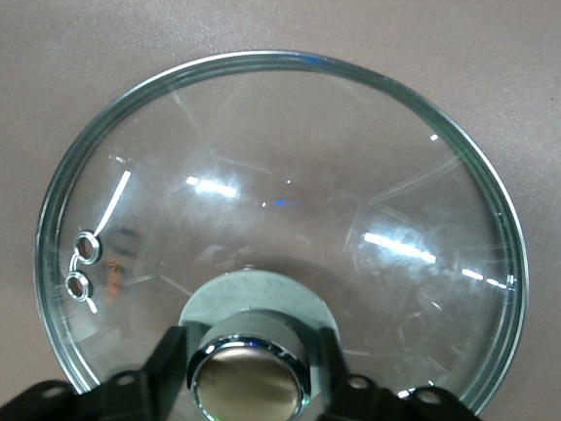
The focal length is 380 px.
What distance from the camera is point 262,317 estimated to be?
0.463ft

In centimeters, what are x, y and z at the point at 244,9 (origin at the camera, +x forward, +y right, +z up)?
(16.1, -1.5, 8.5)

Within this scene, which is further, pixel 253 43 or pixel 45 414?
pixel 253 43

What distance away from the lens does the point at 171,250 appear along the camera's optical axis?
0.621 feet

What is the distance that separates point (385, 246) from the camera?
183 millimetres

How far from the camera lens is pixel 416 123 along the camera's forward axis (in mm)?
169

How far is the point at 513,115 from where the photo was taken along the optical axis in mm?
166

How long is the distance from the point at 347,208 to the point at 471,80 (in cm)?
7.6

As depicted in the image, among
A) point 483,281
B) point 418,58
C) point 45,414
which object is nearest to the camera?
point 45,414

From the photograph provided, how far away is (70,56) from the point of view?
0.559ft

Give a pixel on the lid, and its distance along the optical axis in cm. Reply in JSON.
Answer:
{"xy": [281, 184], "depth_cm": 17.7}

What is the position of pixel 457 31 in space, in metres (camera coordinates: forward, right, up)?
(0.159, 0.074, 0.074)

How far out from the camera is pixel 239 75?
167 mm

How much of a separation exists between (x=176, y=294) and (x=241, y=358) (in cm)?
8.1

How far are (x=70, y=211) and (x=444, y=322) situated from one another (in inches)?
7.76

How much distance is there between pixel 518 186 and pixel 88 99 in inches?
8.00

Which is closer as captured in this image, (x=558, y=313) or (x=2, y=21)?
(x=2, y=21)

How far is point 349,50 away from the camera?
163 millimetres
